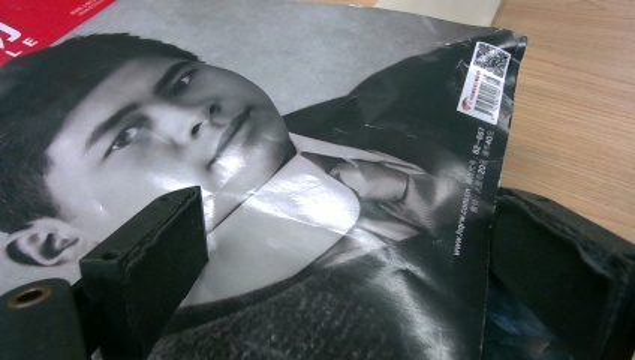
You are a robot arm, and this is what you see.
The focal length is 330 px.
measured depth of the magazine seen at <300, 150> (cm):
9.8
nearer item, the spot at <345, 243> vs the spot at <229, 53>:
spot at <345, 243>
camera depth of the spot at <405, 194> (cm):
8.8
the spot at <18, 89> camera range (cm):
14.1
